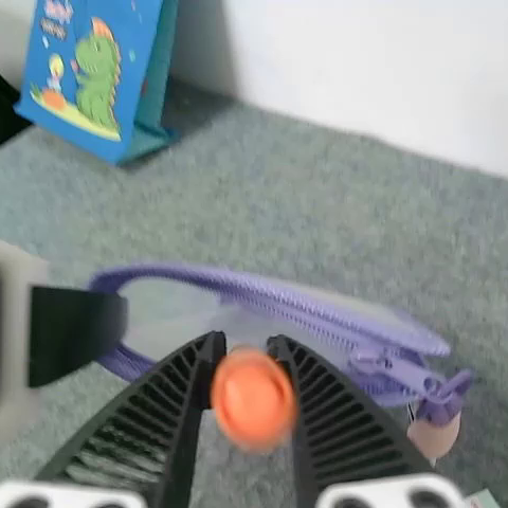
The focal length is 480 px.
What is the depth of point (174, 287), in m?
0.39
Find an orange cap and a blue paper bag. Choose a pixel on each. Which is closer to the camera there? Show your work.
Orange cap: at (251, 399), depth ≈ 10.2 cm
Blue paper bag: at (97, 74), depth ≈ 49.6 cm
Depths: 10.2 < 49.6
Closer: orange cap
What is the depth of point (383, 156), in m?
0.46
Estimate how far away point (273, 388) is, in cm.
10.4
